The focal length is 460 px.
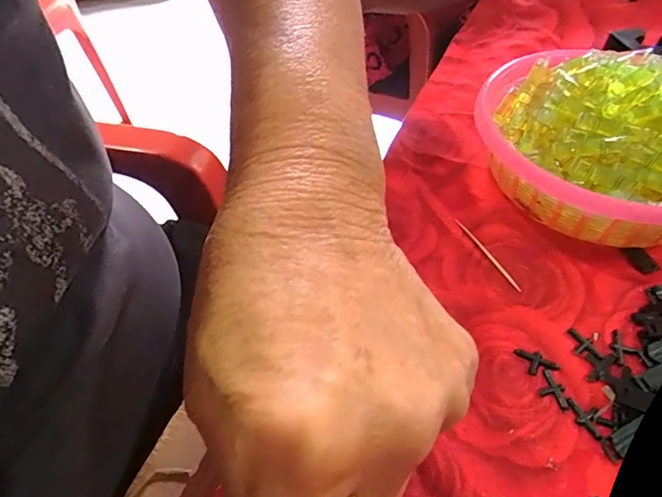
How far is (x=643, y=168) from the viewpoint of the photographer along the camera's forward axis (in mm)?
256

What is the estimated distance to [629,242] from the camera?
25.2cm

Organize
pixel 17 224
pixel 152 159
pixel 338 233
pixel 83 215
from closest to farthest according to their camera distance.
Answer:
pixel 338 233 → pixel 17 224 → pixel 83 215 → pixel 152 159

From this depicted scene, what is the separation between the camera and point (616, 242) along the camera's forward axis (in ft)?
0.837

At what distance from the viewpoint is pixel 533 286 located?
253 millimetres

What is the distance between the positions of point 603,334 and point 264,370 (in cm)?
20.3

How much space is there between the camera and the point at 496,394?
0.709 ft

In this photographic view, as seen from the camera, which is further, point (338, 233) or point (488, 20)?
point (488, 20)

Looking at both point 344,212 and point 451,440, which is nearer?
point 344,212

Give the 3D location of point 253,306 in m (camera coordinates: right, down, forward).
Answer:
(-0.019, 0.015, 0.117)

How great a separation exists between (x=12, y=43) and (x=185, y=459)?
185 mm

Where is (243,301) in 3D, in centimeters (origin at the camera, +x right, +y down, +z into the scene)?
(-2.2, 1.4, 11.9)

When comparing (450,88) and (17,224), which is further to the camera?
(450,88)

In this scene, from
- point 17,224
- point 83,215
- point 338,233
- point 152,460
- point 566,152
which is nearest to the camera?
point 338,233

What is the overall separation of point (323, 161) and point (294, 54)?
4.0 centimetres

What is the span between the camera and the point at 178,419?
0.774ft

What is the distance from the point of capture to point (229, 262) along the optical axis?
0.418 feet

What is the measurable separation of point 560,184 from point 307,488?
209 mm

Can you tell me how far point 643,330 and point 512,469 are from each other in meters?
0.108

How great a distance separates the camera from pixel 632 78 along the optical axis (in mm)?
269

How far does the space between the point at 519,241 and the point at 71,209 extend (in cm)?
23.3

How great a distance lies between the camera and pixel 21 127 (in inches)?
6.77

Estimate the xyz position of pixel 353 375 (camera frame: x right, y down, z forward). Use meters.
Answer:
(0.005, 0.029, 0.106)
